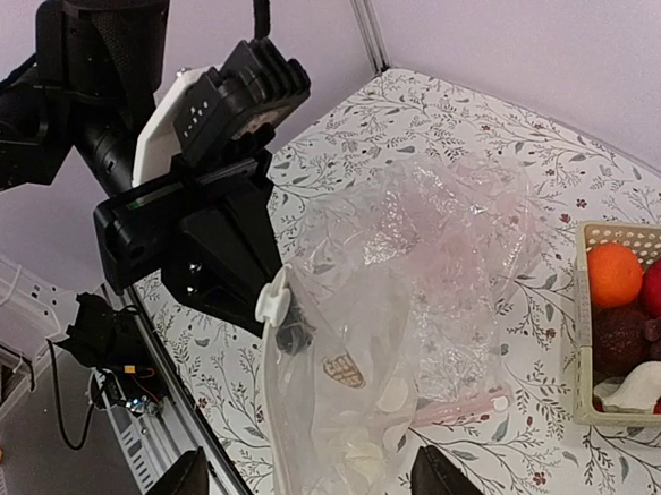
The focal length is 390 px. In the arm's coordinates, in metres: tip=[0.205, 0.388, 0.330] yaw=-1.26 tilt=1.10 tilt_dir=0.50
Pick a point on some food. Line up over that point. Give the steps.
Food: at (613, 266)
Spot straight below the gripper: (417, 492)
Error right in the image ≈ 0.247 m
Error up in the image ≈ 0.167 m
Image right, in the arm's axes = (cos(yaw), sin(yaw)) = (cos(-1.26), sin(-1.26)) = (0.306, -0.952)
Image up, in the arm's axes = (-sin(yaw), cos(yaw)) = (0.952, 0.306)
Move = error right * image right + error up * image up = 0.247 * (0.306, -0.952) + 0.167 * (0.952, 0.306) = (0.235, -0.184) m
Target = tip + move = (0.205, 0.388) + (0.235, -0.184) = (0.440, 0.204) m
Length of the move = sqrt(0.235^2 + (-0.184)^2) = 0.298 m
Lined up already (within 0.02 m)? 0.298 >= 0.02, so no
